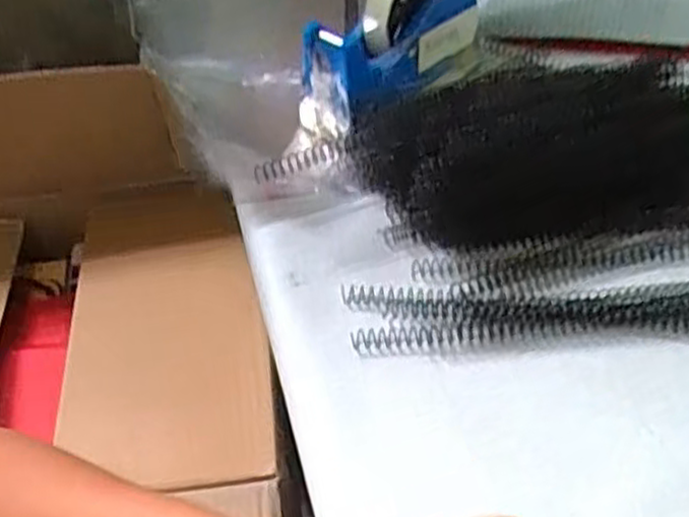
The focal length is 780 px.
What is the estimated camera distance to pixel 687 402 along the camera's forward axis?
43.7cm

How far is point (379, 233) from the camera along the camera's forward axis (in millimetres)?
535

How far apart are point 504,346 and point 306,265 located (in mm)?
138

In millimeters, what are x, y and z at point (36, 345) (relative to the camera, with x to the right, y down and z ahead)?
(-289, 82, 718)

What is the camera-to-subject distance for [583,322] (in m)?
0.474

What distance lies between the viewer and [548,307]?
1.582 feet

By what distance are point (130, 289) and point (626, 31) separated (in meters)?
0.471

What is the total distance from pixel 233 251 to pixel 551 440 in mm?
345

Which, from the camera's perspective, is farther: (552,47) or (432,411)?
(552,47)

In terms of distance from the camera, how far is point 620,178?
515mm

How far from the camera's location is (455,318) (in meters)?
0.483

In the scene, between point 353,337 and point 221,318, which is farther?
point 221,318

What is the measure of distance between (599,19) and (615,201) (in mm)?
218

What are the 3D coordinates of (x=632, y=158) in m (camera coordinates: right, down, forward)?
(0.185, -0.064, 0.514)

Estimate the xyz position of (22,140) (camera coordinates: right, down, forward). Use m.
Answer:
(-0.294, -0.108, 0.700)

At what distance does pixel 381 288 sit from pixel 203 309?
0.213 meters

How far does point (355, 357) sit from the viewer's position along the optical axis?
0.471m

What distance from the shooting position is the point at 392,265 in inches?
20.28

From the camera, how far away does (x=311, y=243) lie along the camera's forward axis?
0.536 meters

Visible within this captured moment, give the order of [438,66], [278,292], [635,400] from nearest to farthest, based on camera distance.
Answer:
[635,400] < [278,292] < [438,66]

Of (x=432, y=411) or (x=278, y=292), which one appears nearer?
(x=432, y=411)

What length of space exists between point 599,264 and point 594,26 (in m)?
0.255

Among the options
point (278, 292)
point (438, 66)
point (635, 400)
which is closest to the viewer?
point (635, 400)
